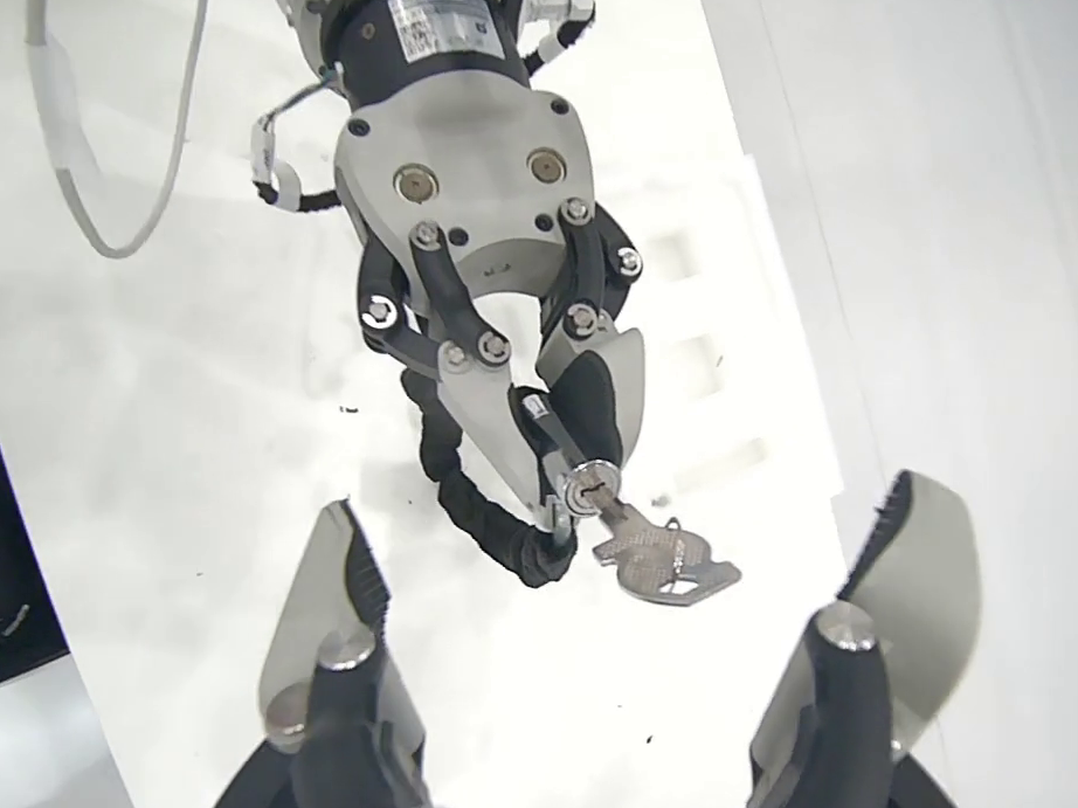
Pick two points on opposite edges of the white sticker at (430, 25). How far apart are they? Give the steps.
True span ≈ 2.9 cm
Endpoints: (395, 27), (492, 22)
Apparent span = √((492 − 395)² + (27 − 22)²) = 97 px
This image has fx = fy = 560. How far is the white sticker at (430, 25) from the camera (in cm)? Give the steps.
Distance from the camera = focal length × true span / apparent span = 560 × 2.9 / 97 = 16.7 cm
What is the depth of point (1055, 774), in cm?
155.5
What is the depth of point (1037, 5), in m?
1.642
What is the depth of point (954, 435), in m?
1.442
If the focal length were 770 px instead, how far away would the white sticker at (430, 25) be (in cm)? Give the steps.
Distance from the camera = focal length × true span / apparent span = 770 × 2.9 / 97 = 23.0 cm
